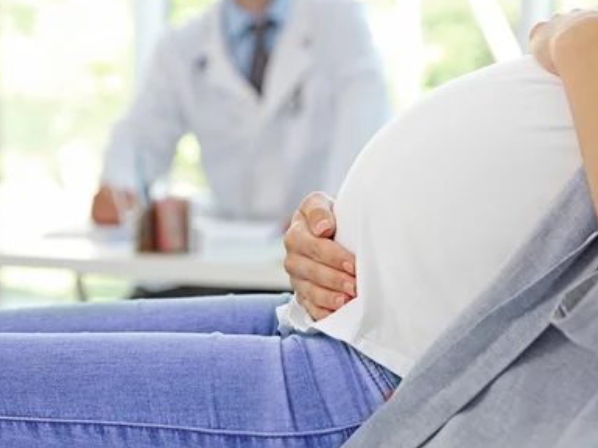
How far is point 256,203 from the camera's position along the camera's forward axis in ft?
11.9

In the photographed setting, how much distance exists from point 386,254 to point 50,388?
13.4 inches

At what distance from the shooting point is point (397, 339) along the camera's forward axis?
1.26 meters

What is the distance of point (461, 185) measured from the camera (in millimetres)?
1269

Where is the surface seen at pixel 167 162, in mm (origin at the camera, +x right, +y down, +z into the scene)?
(-359, -168, 3611)

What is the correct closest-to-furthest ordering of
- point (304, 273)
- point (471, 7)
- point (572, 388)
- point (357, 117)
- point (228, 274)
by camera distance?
point (572, 388)
point (304, 273)
point (228, 274)
point (357, 117)
point (471, 7)

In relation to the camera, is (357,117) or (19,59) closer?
(357,117)

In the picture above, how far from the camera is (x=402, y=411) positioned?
1.18 metres

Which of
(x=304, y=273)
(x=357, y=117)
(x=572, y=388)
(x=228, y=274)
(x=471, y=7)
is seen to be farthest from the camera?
(x=471, y=7)

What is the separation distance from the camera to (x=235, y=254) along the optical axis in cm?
256

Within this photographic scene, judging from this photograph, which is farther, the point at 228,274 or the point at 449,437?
the point at 228,274

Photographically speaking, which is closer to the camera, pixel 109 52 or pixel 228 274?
pixel 228 274

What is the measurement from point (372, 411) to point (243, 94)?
2371 mm

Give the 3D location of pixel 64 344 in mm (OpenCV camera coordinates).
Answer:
(-221, 114, 1254)

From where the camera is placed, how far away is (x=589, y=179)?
1131 millimetres

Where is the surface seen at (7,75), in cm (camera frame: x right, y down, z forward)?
(-115, -58, 522)

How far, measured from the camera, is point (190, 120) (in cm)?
363

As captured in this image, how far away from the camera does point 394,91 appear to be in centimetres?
478

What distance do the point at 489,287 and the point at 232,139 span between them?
96.4 inches

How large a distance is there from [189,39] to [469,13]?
4.76 feet

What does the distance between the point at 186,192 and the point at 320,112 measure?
1.60 meters

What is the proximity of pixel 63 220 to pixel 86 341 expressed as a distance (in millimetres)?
1845

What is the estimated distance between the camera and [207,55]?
3.55 meters
